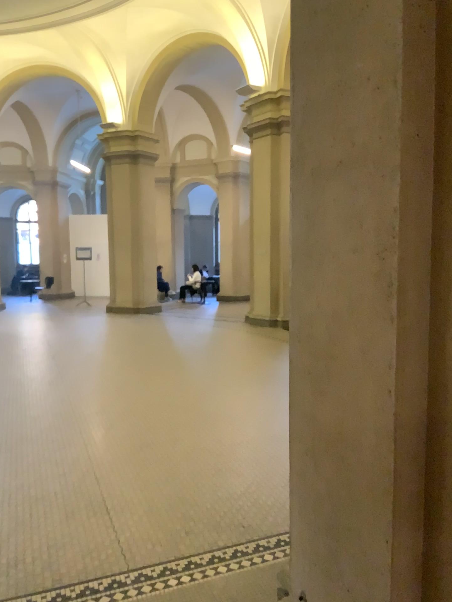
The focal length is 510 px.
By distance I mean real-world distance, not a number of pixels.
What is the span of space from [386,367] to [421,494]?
34 cm

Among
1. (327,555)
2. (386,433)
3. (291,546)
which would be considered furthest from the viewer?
(291,546)

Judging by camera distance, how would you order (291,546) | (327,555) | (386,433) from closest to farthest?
(386,433), (327,555), (291,546)

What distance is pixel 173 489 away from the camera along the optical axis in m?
3.27

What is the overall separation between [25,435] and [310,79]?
3.77 metres

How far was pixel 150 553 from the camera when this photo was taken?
2.59m

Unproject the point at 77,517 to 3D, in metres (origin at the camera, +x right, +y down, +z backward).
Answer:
(-0.86, 1.25, -2.93)

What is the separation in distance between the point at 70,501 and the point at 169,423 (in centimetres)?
149

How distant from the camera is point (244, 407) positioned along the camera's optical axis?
499 cm

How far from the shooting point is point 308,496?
5.48 feet

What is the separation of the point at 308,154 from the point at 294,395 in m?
0.79

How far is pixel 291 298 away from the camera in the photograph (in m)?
1.70

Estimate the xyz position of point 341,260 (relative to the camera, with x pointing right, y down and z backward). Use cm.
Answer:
(33, -11, -144)

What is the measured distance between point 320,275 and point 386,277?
289 millimetres

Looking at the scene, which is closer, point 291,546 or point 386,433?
point 386,433

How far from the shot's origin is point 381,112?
125 cm

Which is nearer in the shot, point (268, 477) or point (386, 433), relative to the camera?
point (386, 433)

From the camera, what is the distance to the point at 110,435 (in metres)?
4.24

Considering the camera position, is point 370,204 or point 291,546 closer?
point 370,204

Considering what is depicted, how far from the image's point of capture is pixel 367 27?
1.28 metres

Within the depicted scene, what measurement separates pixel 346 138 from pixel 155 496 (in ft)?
8.41

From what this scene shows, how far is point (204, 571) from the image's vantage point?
244 centimetres

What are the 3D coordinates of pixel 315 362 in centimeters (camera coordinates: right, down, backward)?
(28, 19, -158)
